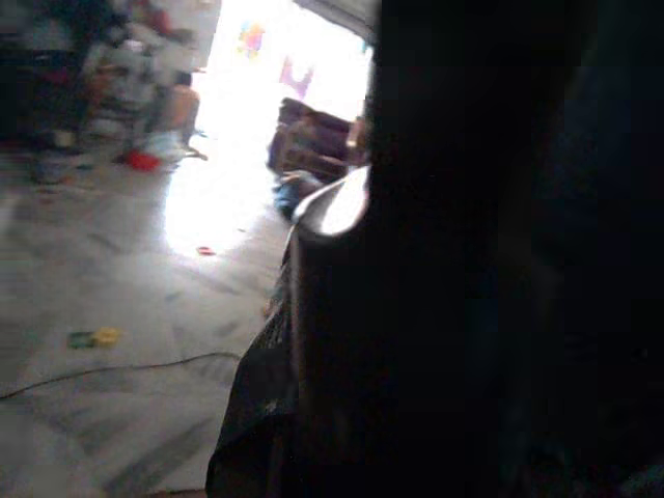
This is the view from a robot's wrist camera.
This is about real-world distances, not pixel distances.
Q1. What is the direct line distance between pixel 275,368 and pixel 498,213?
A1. 39 mm

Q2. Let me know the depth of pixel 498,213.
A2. 57 mm

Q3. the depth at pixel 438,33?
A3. 57 mm

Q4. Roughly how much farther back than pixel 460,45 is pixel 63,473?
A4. 869 mm

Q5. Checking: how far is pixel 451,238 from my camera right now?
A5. 58 mm

